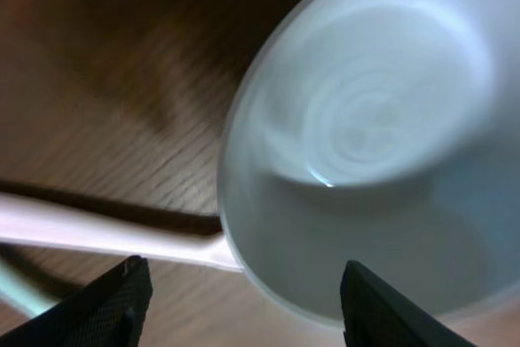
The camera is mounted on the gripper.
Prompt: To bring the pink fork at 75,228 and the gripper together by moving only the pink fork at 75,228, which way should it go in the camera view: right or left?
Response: right

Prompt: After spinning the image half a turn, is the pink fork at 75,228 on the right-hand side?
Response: yes

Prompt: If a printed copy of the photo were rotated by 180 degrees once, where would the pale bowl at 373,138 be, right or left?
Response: left

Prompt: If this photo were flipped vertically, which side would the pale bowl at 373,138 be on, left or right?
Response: right

